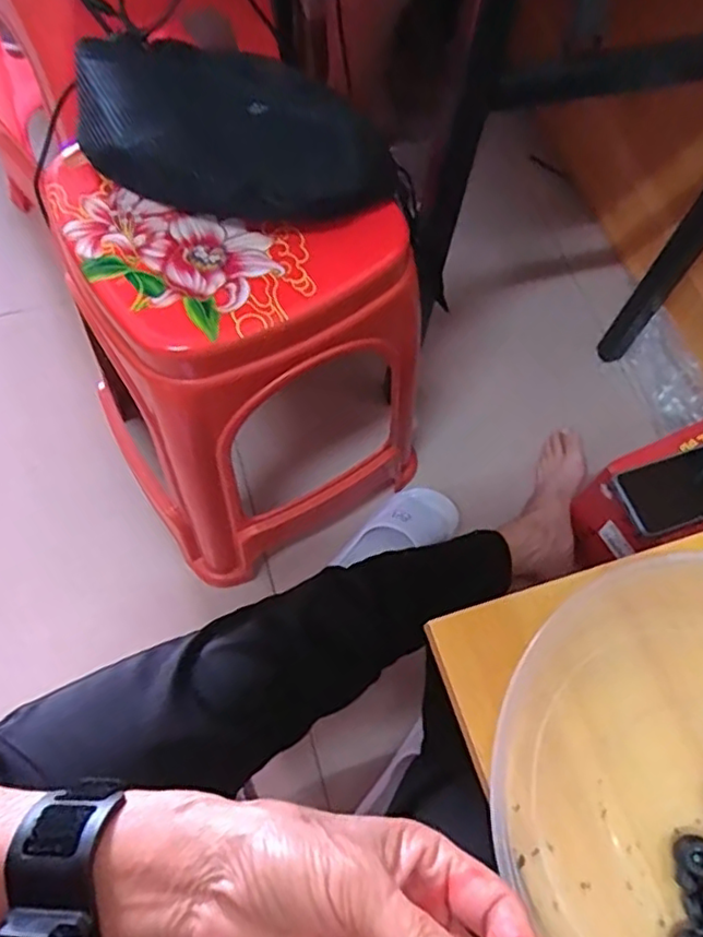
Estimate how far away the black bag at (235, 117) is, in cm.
56.2
